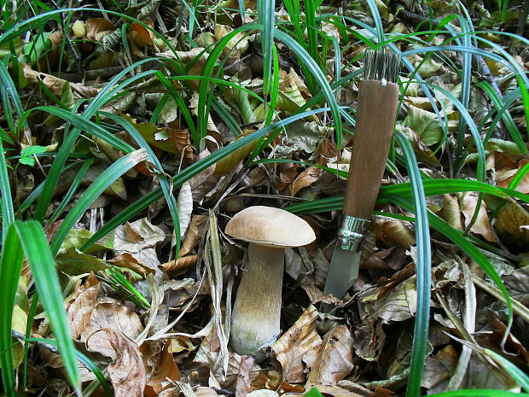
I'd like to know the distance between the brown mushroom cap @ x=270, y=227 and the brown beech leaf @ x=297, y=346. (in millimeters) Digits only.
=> 86
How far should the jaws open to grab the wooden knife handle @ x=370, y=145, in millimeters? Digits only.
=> 21
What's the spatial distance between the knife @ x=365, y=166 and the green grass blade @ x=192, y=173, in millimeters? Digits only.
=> 122
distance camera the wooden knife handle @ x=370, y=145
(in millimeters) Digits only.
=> 342
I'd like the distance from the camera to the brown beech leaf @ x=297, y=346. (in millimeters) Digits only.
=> 372
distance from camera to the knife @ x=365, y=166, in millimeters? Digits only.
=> 347
